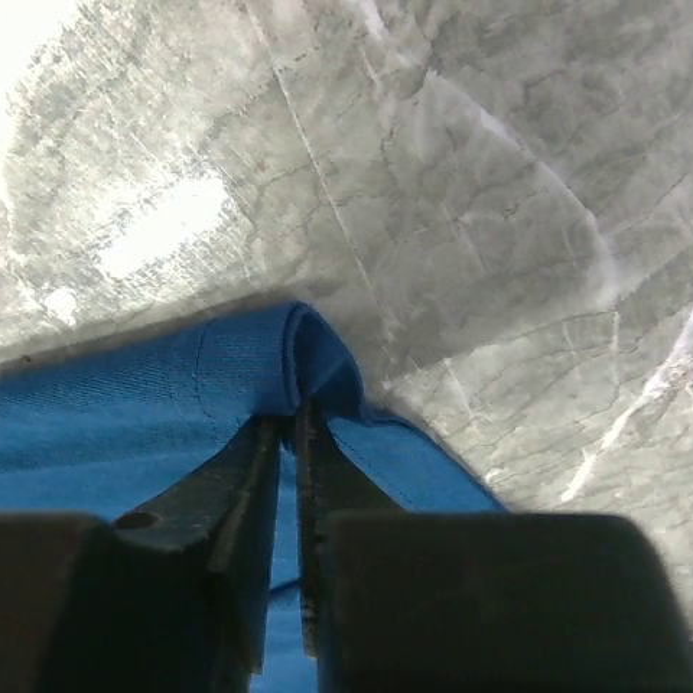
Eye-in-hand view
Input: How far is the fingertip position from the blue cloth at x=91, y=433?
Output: Around 5.5 centimeters
